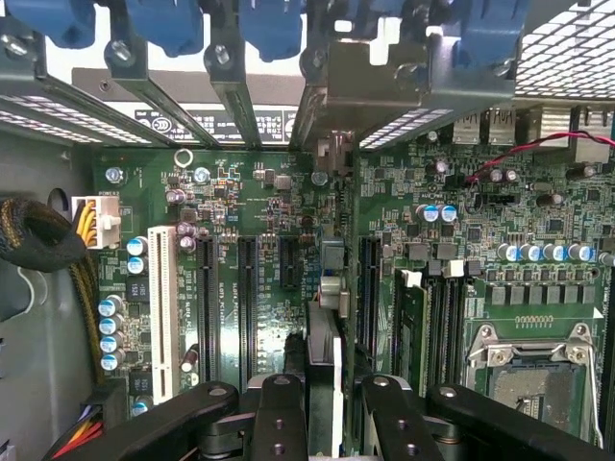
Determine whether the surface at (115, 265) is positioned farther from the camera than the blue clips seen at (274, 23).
Yes.
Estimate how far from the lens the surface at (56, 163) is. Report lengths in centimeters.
About 16.3 cm.
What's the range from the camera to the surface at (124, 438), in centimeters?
About 7.8 cm.
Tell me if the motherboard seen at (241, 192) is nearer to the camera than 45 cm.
Yes.
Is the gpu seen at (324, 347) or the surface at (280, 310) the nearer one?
The gpu seen at (324, 347).
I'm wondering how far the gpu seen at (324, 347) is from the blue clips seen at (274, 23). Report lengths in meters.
About 0.102 m.
